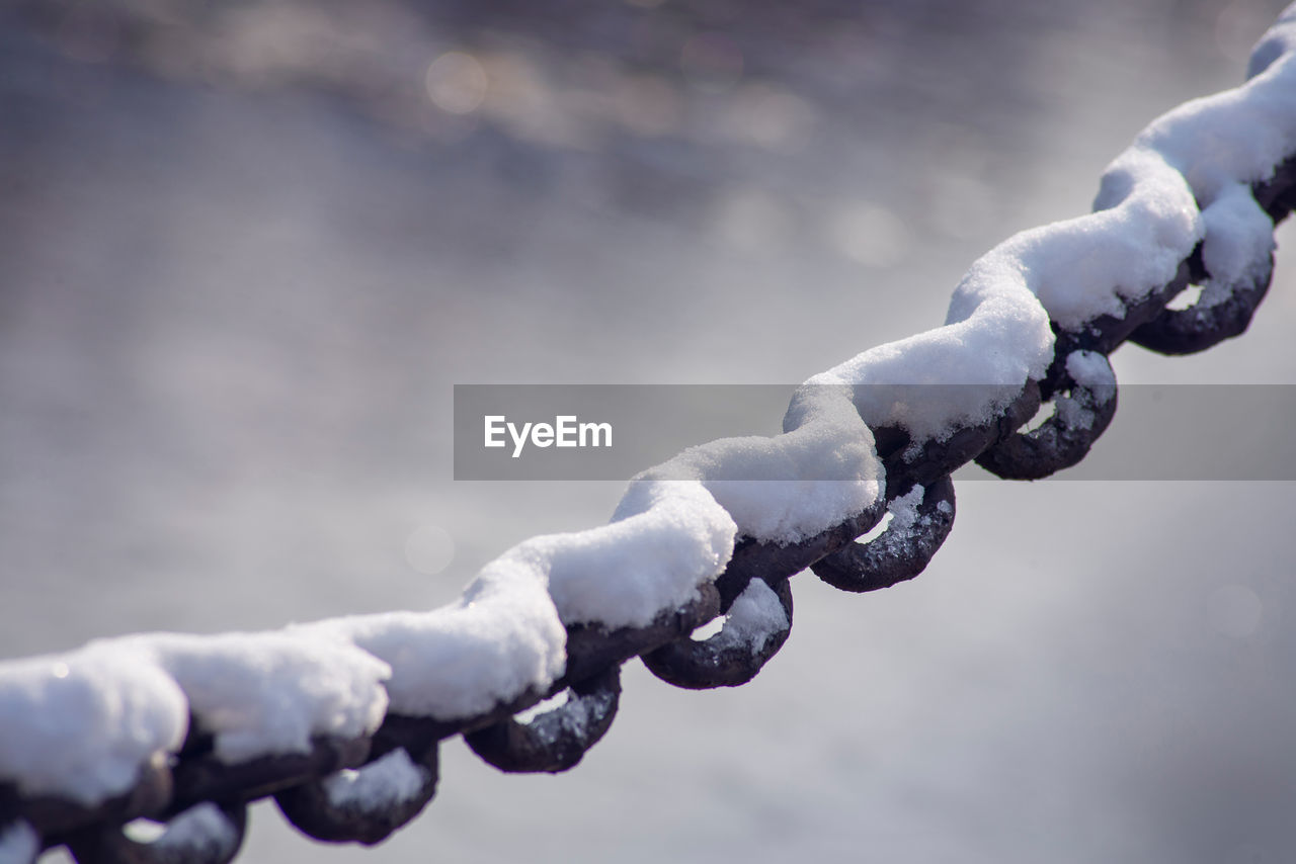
Q: Depth reading at the dark metal link @ (262, 774)?
A: 65.3 cm
